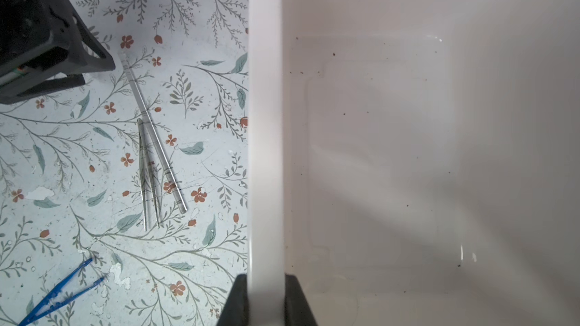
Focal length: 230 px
> gripper has to go left to reach the dark blue tweezers? Reply YES or NO.
YES
> Q: in the gripper frame, how should the end effector translate to align with the big white plastic tub at x=423, y=118 (centimetres)? Number only. Use signs: + is right and down.
[+17.7, -0.9]
> Measure how far the dark blue tweezers sits above or below the gripper's centerline in the wrist view. Answer in centimetres. Number only. Use signs: + is down.
+16.7
> Advance the TCP 20 cm along its approach direction: would it remain short of the dark blue tweezers? Reply YES or NO.
NO
> If the end effector travels 10 cm straight along where it's pointed, does it stop short of the big white plastic tub at x=423, y=118? Reply YES or NO.
YES
